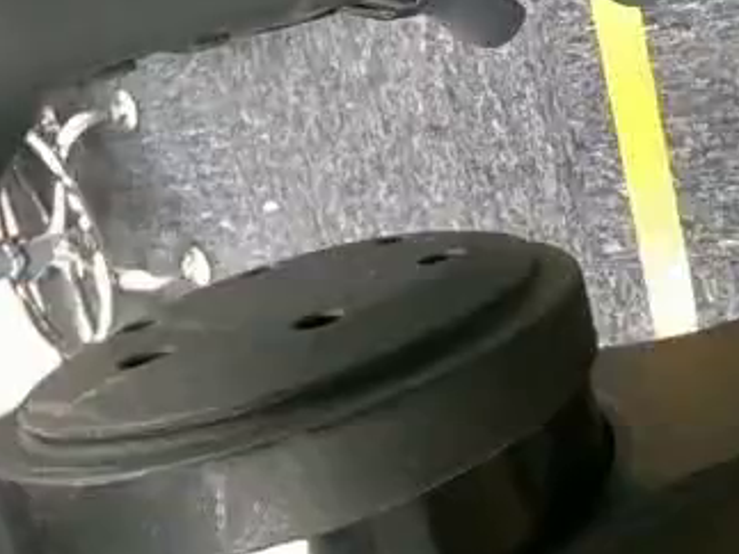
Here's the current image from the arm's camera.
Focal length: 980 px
Q1. Taking depth into account, what's the distance between the surface at (x=435, y=298) and the surface at (x=124, y=85)? Answer in a sentence.
A1. The distance of the surface at (x=435, y=298) from the surface at (x=124, y=85) is about 3.9 ft.

Q2. Do you think the surface at (x=124, y=85) or the surface at (x=623, y=35) is closer to the camera? Answer in a sentence.
A2. Of the two, the surface at (x=124, y=85) and the surface at (x=623, y=35), the one nearest the camera is the surface at (x=623, y=35).

Q3. Compare the depth of the surface at (x=197, y=232) and the surface at (x=435, y=298); which is closer to the camera? Answer in a sentence.
A3. In the depth comparison of the surface at (x=197, y=232) and the surface at (x=435, y=298), the closer one is the surface at (x=435, y=298).

Q4. How far away from the viewer does the surface at (x=85, y=147) sit? Answer in a sentence.
A4. The surface at (x=85, y=147) is at a depth of 4.6 ft.

Q5. what is distance of the surface at (x=586, y=42) to the camera
Answer in a sentence.
A5. The estimated depth of the surface at (x=586, y=42) from the camera is 2.5 ft.

Q6. Camera distance of the surface at (x=181, y=216)? Answer in a sentence.
A6. The distance from the camera to the surface at (x=181, y=216) comes out to 4.3 ft.

Q7. Could you work out the distance between the surface at (x=181, y=216) and the surface at (x=85, y=147)? Answer in a sentence.
A7. The surface at (x=181, y=216) and the surface at (x=85, y=147) are 0.7 ft apart.

